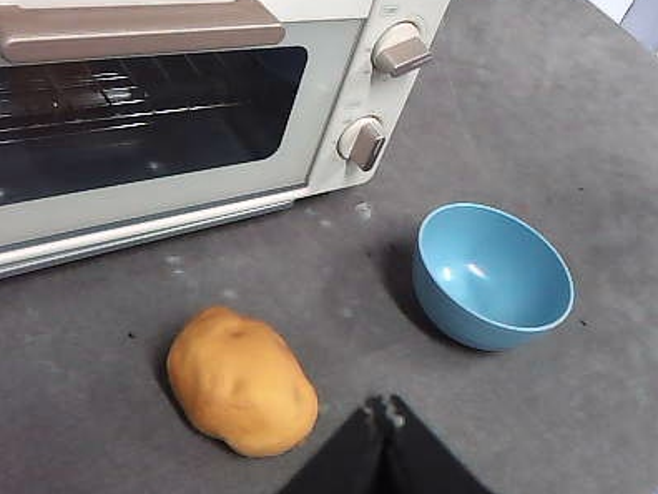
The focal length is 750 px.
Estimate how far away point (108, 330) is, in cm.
45.2
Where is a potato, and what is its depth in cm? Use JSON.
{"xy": [241, 383], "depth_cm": 39.6}
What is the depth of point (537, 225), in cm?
67.6
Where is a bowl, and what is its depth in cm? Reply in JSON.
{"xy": [491, 276], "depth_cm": 58.1}
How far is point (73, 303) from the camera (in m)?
0.46
